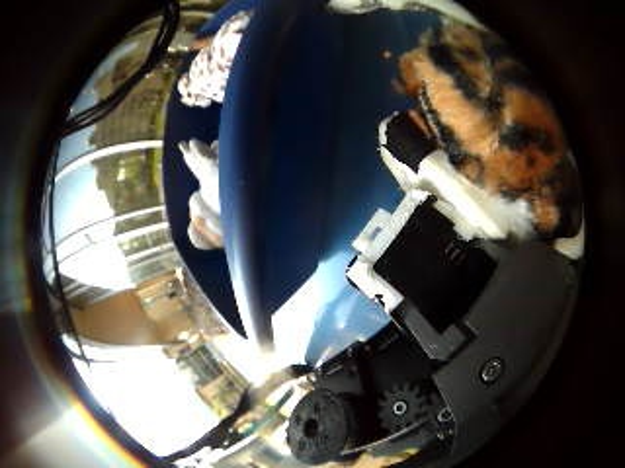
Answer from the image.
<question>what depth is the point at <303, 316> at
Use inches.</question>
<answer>7.4 inches</answer>
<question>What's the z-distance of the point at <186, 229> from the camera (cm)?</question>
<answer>19.5 centimeters</answer>
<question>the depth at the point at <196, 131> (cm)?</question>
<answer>15.8 centimeters</answer>
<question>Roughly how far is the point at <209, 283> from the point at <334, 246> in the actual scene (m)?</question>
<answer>0.127 meters</answer>
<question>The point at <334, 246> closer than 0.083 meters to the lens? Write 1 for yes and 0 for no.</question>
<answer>0</answer>
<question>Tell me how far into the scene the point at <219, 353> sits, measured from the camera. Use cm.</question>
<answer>347.9 centimeters</answer>
